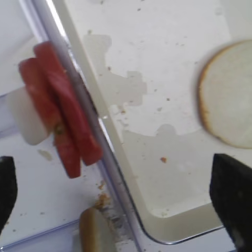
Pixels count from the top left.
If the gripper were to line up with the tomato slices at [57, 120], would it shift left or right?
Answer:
left
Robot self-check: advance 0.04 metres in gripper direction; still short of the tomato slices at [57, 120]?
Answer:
Yes
